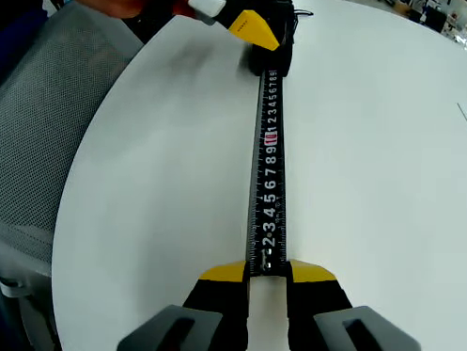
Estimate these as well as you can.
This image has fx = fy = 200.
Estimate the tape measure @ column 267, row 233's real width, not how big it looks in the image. 2.2 cm.
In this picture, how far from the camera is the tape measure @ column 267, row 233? 11.8 cm.
